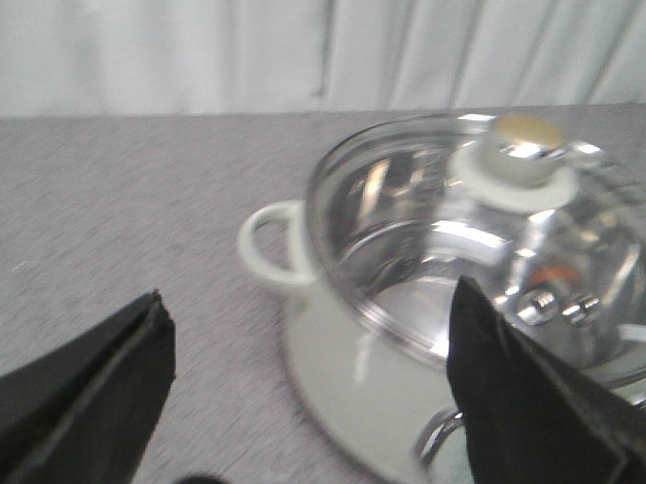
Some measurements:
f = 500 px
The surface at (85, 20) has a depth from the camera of 54.4 centimeters.
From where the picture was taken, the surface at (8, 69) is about 56.4 centimeters away.
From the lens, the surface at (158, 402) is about 10.4 centimeters away.
